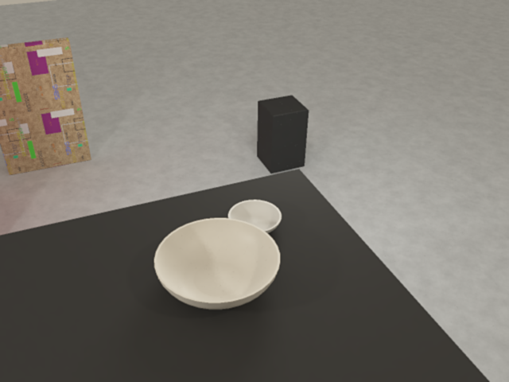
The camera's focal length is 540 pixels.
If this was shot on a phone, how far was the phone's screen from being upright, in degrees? about 35 deg
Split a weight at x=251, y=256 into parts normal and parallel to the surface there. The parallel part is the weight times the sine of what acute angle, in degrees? about 34 deg
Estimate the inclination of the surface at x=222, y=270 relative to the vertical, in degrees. about 90 deg
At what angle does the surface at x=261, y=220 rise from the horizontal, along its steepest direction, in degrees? about 2 deg
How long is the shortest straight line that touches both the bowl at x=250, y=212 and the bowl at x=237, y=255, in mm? about 16 millimeters
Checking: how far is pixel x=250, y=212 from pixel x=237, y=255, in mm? about 120 millimeters
